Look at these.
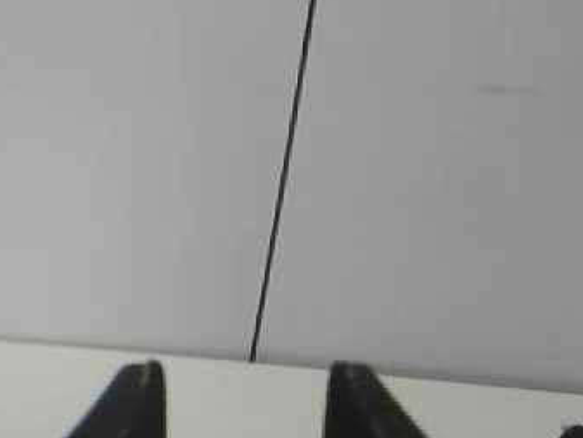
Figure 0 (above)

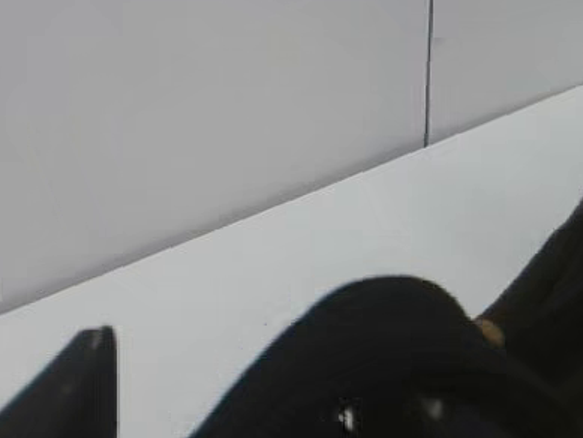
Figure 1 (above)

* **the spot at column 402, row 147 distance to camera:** 71.1 cm.
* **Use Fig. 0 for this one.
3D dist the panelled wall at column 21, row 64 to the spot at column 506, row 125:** 33.9 cm.
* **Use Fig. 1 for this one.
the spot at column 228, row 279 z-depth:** 52.6 cm.
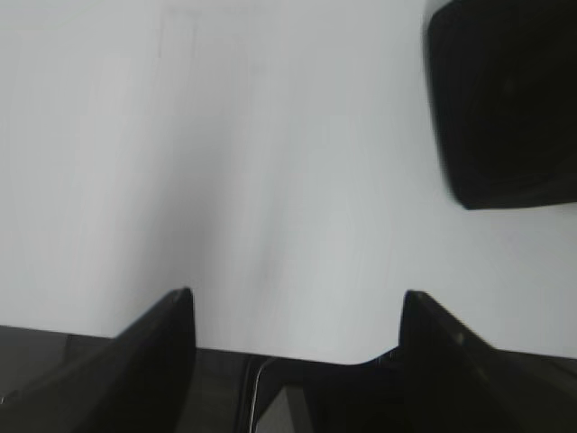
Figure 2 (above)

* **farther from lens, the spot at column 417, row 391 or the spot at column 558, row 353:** The spot at column 558, row 353.
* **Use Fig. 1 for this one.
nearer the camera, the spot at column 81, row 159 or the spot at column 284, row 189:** The spot at column 81, row 159.
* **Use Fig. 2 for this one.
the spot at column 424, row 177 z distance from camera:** 35.2 cm.
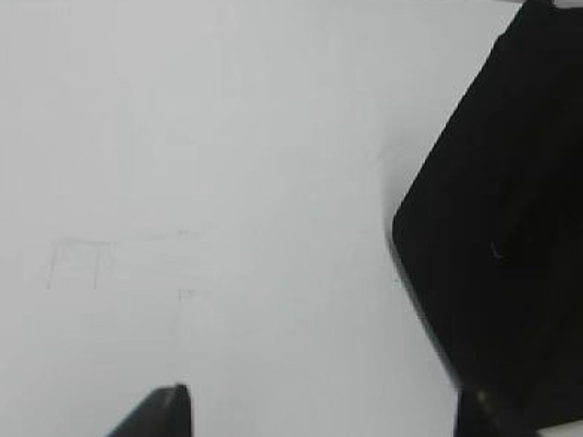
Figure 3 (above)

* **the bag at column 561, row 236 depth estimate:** 33.5 cm.
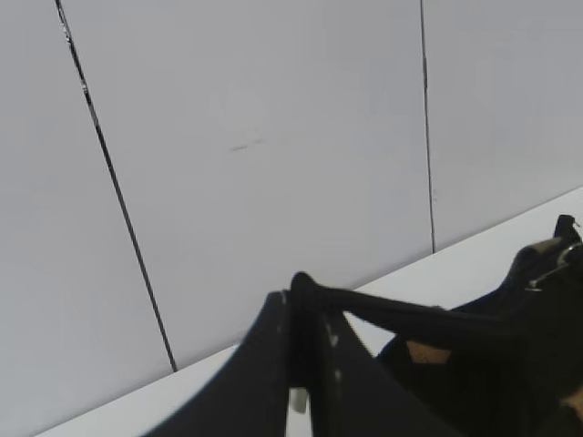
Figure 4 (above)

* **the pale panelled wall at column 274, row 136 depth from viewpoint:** 54.5 cm.
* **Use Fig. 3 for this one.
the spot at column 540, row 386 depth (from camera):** 37.7 cm.
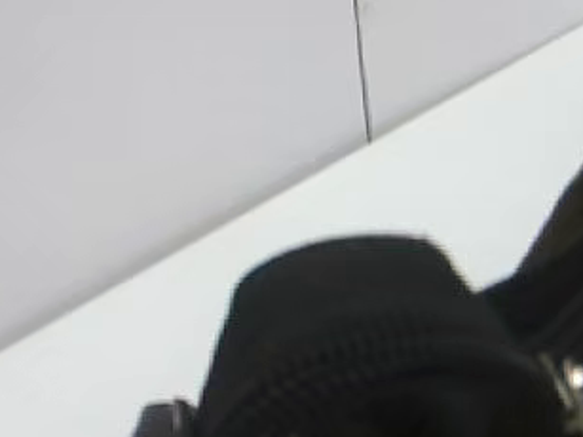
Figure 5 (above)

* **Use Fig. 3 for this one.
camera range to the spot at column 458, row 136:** 39.9 cm.
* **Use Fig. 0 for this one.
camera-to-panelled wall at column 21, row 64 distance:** 54.8 cm.
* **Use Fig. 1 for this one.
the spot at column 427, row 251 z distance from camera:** 55.2 cm.
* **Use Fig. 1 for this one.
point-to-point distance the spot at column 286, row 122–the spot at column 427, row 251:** 16.2 cm.
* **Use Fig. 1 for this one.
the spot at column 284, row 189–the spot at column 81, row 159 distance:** 19.2 cm.
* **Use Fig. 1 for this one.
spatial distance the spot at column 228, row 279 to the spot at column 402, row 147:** 26.3 cm.
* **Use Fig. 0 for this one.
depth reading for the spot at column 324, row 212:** 62.9 cm.
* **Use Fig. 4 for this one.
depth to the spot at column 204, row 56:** 48.5 cm.
